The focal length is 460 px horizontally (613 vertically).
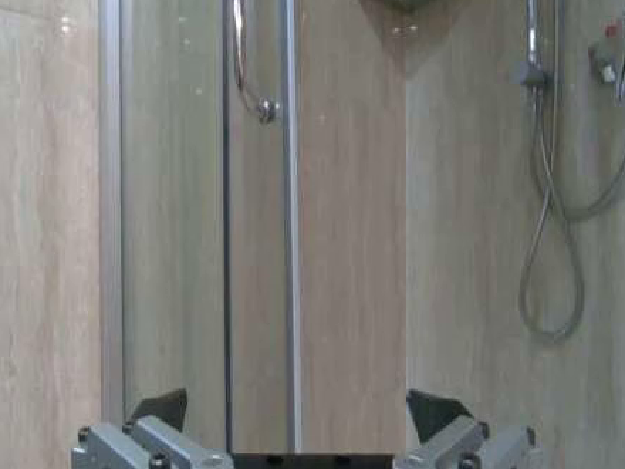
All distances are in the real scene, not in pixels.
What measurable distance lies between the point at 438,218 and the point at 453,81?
273 millimetres

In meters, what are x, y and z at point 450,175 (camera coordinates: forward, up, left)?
(1.262, 0.117, -0.363)

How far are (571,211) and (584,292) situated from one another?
0.436 feet

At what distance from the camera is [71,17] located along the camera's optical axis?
77.5 centimetres

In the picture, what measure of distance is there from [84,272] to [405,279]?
87.6 centimetres

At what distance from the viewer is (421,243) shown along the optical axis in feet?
4.319

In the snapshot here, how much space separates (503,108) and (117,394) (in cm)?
99.2

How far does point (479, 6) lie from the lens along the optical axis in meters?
1.222

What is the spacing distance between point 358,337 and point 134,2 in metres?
0.799

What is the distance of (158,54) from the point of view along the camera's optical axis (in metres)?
0.826

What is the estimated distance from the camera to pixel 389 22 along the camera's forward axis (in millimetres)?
1337

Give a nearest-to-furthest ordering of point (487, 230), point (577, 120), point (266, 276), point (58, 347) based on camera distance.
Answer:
point (266, 276), point (58, 347), point (577, 120), point (487, 230)

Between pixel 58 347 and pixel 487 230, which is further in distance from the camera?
pixel 487 230

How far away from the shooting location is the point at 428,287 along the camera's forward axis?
129.2cm

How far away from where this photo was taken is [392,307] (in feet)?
4.335

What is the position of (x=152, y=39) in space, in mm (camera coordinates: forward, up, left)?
(836, 270, 295)

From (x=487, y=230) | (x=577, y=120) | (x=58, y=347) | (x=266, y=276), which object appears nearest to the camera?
(x=266, y=276)

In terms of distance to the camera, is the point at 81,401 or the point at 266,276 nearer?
the point at 266,276

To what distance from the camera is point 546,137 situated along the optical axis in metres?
1.077

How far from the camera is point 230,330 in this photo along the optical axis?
0.530 meters

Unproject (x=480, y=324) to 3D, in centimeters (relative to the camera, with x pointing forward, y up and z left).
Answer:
(118.2, -16.9, -41.5)

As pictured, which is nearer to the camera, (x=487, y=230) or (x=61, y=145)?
(x=61, y=145)

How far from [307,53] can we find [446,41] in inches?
17.14
